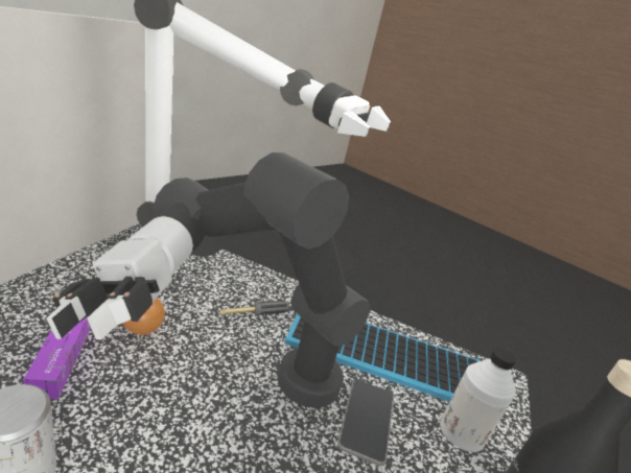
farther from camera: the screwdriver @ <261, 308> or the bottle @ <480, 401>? The screwdriver.
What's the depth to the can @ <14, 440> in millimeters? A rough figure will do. Roughly 394 mm.
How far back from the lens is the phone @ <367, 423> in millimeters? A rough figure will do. Roughly 647 mm.
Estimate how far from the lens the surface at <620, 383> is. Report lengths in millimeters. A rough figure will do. Roughly 396 mm.
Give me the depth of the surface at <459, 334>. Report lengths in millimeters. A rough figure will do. Roughly 2323 mm.
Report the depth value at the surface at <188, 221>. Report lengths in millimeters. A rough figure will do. Roughly 496 mm.
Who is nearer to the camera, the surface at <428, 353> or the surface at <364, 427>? The surface at <364, 427>.
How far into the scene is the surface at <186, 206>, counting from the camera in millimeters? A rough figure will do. Roughly 518 mm.
